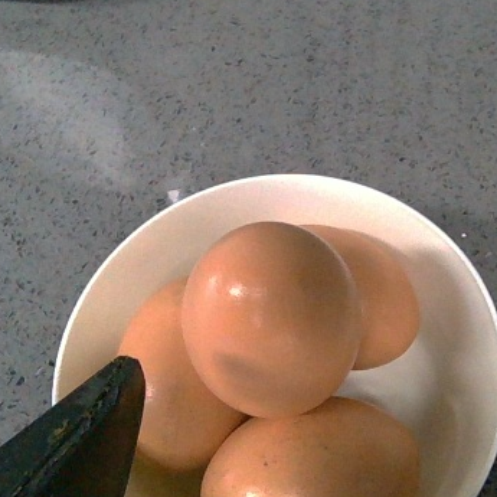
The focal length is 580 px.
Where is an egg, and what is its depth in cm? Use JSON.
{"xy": [272, 306], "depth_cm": 11.8}
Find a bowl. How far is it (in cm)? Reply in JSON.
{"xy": [445, 388], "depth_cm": 16.7}
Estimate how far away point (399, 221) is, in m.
0.17
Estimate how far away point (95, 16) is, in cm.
31.6
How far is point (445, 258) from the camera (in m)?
0.16
